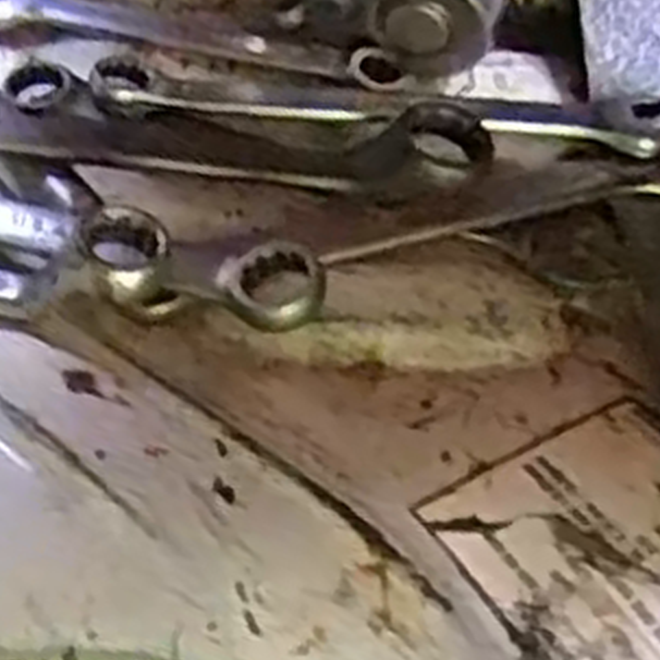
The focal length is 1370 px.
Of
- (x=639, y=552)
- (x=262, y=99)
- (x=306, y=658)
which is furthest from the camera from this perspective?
(x=262, y=99)

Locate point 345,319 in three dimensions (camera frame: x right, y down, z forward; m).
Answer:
(0.004, -0.003, 0.339)

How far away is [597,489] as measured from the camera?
31.0 centimetres

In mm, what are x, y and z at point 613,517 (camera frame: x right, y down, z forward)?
(62, 41, 305)

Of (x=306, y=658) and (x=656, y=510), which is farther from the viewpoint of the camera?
(x=656, y=510)

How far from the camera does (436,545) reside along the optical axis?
293mm

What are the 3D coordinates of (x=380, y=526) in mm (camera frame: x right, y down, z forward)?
(11, 42, 294)

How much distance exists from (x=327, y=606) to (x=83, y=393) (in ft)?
0.25

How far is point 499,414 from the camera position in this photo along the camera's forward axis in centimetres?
32.4

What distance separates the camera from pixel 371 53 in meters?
0.39

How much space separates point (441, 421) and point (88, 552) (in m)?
0.09

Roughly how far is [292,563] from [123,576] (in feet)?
0.12

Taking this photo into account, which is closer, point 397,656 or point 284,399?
point 397,656

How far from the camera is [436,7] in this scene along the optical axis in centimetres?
37.2

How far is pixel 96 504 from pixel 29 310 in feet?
0.19

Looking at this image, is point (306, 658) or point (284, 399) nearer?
point (306, 658)

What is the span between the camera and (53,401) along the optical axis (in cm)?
30.8

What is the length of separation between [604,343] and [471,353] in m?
0.04

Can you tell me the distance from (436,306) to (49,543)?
0.12m

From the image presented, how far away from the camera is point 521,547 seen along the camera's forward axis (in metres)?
0.30

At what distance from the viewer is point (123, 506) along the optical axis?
29.0cm

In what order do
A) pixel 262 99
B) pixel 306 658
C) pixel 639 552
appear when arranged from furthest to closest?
pixel 262 99, pixel 639 552, pixel 306 658

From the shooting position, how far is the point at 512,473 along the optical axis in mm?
311
